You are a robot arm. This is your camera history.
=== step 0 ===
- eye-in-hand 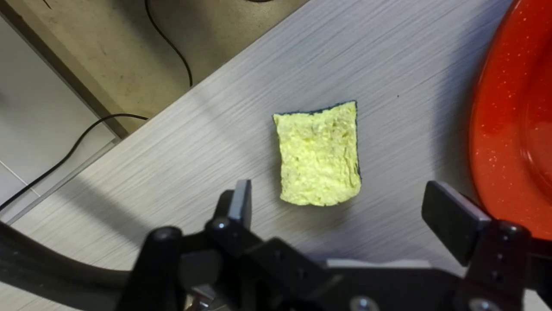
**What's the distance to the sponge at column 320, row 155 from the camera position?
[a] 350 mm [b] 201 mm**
[b]

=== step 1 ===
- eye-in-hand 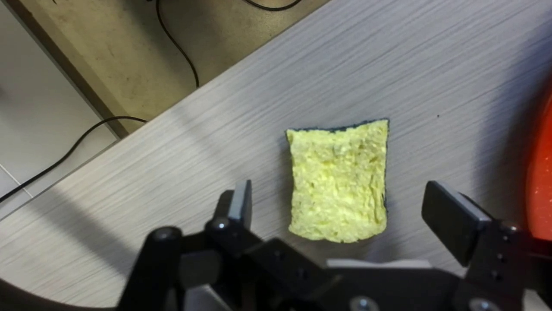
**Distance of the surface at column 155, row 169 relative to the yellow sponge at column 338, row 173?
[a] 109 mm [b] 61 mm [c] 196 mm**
[a]

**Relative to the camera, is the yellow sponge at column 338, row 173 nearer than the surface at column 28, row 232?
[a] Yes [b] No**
[a]

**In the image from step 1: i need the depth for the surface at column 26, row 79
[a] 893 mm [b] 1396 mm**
[a]

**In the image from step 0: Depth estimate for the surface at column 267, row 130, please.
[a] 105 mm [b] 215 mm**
[b]

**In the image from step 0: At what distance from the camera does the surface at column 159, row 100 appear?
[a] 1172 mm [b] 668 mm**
[a]

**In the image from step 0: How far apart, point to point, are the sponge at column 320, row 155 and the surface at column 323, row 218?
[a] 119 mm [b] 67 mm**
[b]

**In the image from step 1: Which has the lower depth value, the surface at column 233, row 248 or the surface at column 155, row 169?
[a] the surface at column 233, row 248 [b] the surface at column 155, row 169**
[a]

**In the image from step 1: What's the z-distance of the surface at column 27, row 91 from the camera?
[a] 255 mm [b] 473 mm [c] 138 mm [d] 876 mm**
[d]

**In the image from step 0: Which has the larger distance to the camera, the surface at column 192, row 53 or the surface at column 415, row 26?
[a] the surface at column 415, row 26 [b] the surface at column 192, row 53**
[b]

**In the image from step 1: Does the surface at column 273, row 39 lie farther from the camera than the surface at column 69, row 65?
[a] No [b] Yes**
[a]

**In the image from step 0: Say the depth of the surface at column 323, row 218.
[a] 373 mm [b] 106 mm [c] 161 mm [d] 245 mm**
[d]

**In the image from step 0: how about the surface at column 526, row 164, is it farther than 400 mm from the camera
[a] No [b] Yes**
[a]

